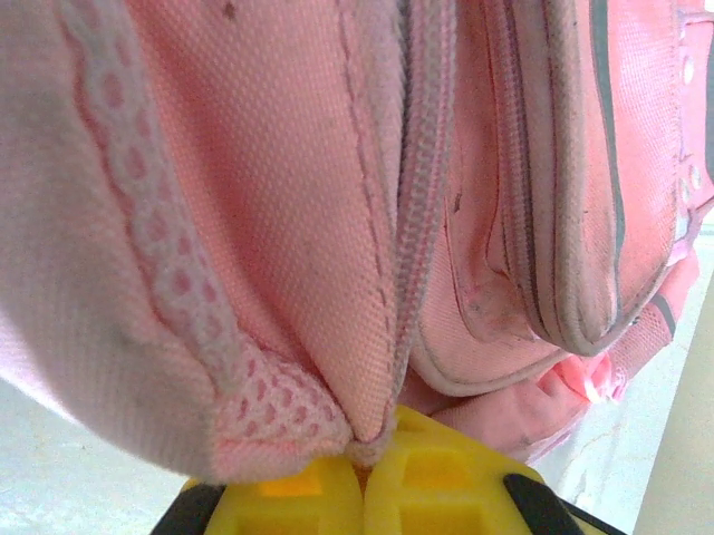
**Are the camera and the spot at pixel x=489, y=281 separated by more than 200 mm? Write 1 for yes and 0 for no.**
0

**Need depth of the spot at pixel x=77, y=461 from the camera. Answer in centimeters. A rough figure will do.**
13 cm

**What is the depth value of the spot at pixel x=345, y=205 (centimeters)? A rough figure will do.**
6 cm

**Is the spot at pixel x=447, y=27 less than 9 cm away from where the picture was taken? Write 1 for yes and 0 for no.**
1

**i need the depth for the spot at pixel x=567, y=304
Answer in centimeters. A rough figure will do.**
11 cm

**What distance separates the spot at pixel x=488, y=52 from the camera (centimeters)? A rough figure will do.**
9 cm

